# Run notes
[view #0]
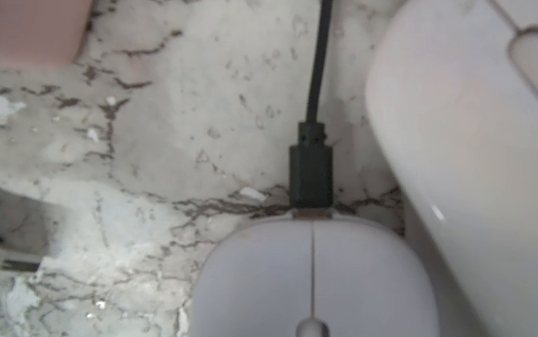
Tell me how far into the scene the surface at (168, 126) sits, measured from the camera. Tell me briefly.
Estimated at 8.7 cm.
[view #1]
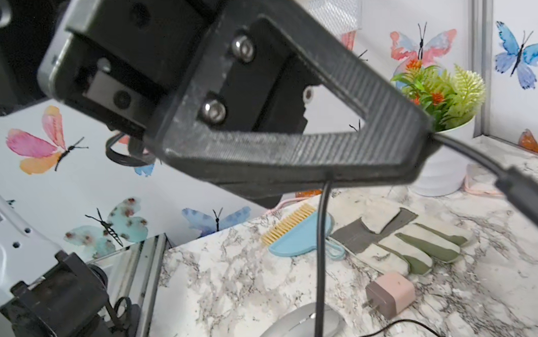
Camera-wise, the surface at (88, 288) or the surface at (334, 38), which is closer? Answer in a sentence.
I'd say the surface at (334, 38).
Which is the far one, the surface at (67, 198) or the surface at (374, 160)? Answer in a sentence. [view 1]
The surface at (67, 198) is further.
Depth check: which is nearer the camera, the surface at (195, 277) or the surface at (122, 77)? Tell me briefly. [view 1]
Looks like the surface at (122, 77).
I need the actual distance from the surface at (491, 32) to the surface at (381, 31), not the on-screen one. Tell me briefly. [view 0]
Straight line: 2.4 cm.
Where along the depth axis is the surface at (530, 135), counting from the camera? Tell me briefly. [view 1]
62.6 cm from the camera.
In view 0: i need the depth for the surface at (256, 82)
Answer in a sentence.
That's 8.2 cm.
